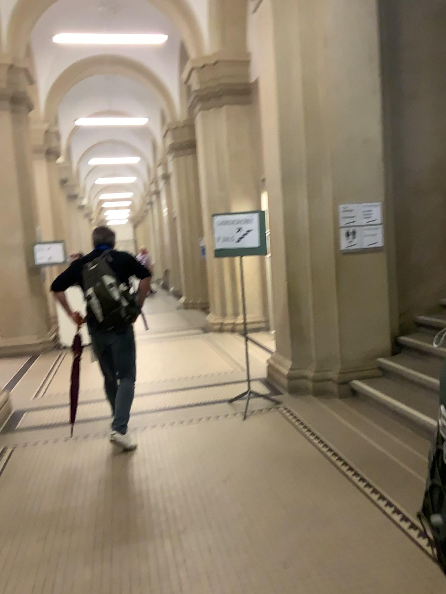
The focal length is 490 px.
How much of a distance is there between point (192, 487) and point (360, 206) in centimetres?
298

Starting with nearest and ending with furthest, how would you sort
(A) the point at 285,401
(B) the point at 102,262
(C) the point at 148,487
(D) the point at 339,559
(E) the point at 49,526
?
(D) the point at 339,559
(E) the point at 49,526
(C) the point at 148,487
(B) the point at 102,262
(A) the point at 285,401

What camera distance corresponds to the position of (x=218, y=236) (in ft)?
14.6

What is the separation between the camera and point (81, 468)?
3516 millimetres

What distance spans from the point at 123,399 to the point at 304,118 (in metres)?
3.04

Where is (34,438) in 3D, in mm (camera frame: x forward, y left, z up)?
(4168, 1595, -1211)

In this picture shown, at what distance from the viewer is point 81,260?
395cm

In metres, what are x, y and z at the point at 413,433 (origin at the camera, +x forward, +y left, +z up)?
(3.63, -1.39, -1.02)

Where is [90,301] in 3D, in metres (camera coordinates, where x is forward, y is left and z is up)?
(3.76, 1.01, -0.05)

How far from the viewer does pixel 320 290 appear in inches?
189

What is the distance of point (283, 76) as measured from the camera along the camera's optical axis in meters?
4.80

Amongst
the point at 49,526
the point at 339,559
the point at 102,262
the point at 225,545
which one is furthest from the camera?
the point at 102,262

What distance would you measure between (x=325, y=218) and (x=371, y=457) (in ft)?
7.37

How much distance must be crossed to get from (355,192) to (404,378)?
1.77m

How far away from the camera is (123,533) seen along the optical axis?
2.66m

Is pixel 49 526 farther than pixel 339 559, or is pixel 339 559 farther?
pixel 49 526

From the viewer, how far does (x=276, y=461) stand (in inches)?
134

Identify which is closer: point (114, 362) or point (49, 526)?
point (49, 526)

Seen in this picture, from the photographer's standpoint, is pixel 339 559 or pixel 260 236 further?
pixel 260 236

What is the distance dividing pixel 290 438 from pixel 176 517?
130 centimetres

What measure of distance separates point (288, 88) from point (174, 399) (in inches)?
128

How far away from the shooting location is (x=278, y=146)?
4.86 meters

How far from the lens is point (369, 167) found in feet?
15.4
